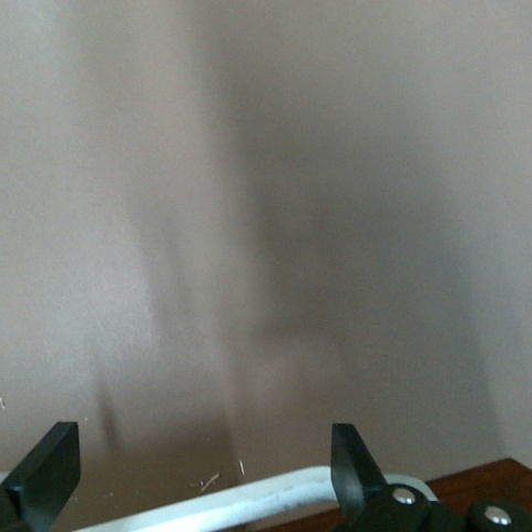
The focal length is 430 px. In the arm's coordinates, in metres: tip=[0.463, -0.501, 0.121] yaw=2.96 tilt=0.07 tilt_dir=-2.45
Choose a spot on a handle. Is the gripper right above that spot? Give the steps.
Handle: at (241, 500)
Spot straight below the gripper: (210, 355)
Error right in the image: about 0.013 m
Error up in the image: about -0.022 m
Image right, in the arm's axes = (cos(yaw), sin(yaw)) = (cos(2.96), sin(2.96)) = (-0.984, 0.181)
Image up, in the arm's axes = (-sin(yaw), cos(yaw)) = (-0.181, -0.984)
Move = error right * image right + error up * image up = 0.013 * (-0.984, 0.181) + (-0.022) * (-0.181, -0.984) = (-0.009, 0.024) m
Goal = tip + move = (0.463, -0.501) + (-0.009, 0.024) = (0.454, -0.477) m
Length of the move = sqrt((-0.009)^2 + 0.024^2) = 0.026 m
Lined up (within 0.02 m)? 0.026 >= 0.02, so no
